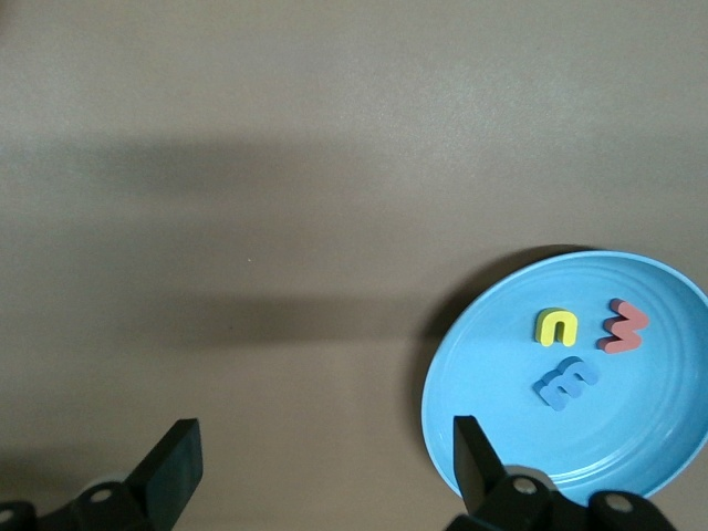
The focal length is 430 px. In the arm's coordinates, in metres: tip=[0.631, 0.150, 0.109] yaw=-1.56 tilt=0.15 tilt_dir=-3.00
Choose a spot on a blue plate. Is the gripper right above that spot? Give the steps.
Blue plate: pixel (664, 466)
Spot straight below the gripper: (333, 315)
Error right in the image ~ 0.223 m
Error up in the image ~ -0.109 m
Image right, in the arm's axes = (cos(yaw), sin(yaw)) = (cos(-1.56), sin(-1.56)) = (0.011, -1.000)
Image up, in the arm's axes = (-sin(yaw), cos(yaw)) = (1.000, 0.011)
Move = error right * image right + error up * image up = 0.223 * (0.011, -1.000) + (-0.109) * (1.000, 0.011) = (-0.107, -0.224) m
Target = tip + move = (0.631, 0.150) + (-0.107, -0.224) = (0.524, -0.074) m
Distance to move = sqrt((-0.107)**2 + (-0.224)**2) = 0.248 m
Lined up (within 0.02 m)? 0.248 >= 0.02, so no
